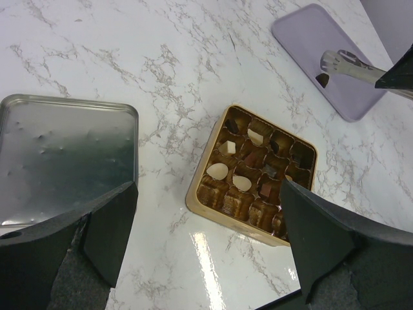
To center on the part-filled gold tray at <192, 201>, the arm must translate left.
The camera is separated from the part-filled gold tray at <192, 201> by 14 inches.
